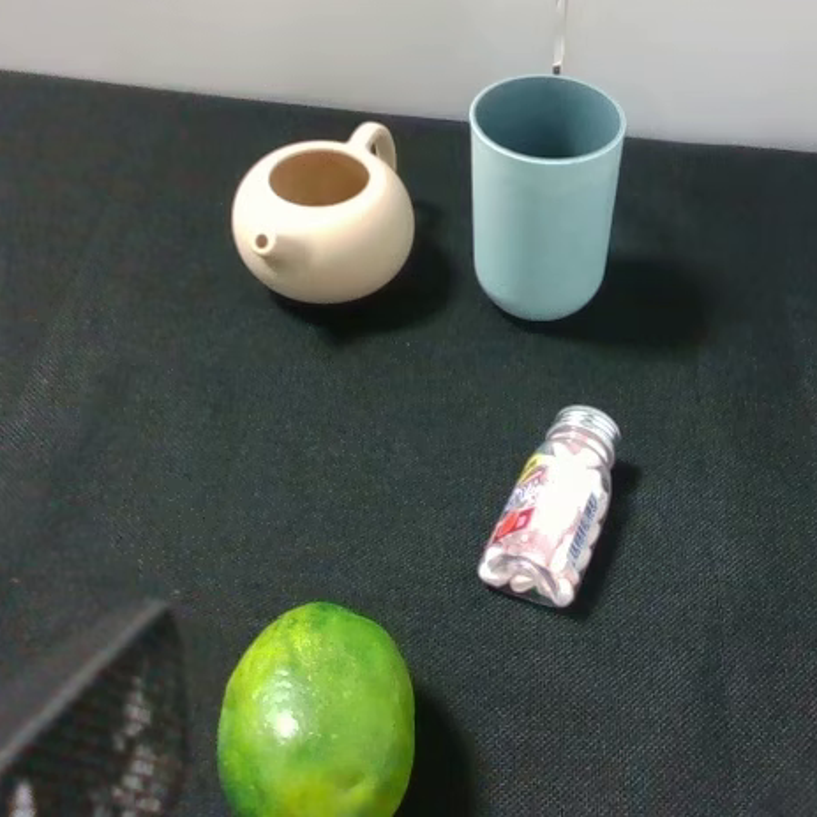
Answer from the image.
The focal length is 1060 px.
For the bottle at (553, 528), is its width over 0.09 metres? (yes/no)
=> no
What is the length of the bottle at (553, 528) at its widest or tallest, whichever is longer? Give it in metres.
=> about 0.087 metres
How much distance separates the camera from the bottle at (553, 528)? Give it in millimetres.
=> about 411 millimetres
